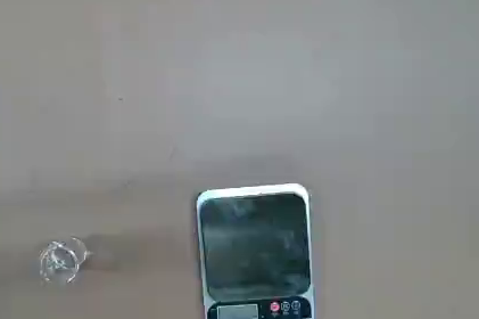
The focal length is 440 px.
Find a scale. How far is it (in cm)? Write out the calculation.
Location: (255, 242)
Edges: (201, 263), (311, 257)
Apparent span = √((311 − 201)² + (263 − 257)²) = 110 px
Real span ≈ 14.5 cm
Distance = focal length × real span ÷ apparent span = 440 × 14.5 ÷ 110 = 58.0 cm
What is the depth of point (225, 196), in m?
0.572
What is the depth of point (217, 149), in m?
0.590
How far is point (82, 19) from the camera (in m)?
0.572
